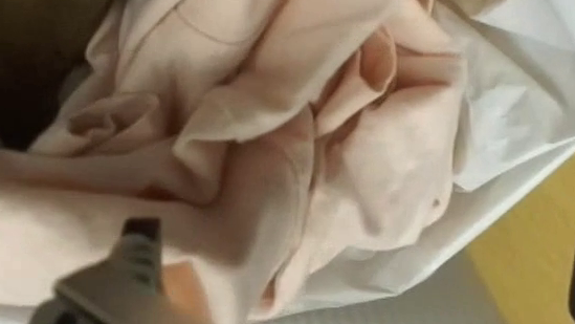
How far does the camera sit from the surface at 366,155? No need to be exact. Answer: Around 0.24 m.
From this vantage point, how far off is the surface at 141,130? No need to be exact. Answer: Roughly 0.21 m.
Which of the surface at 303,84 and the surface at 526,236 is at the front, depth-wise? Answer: The surface at 303,84, I think.
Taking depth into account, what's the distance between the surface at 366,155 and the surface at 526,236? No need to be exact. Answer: Best guess: 0.24 m.
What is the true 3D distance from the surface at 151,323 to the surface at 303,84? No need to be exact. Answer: Roughly 0.12 m in a straight line.
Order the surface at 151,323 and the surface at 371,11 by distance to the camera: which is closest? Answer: The surface at 151,323 is nearer the lens.
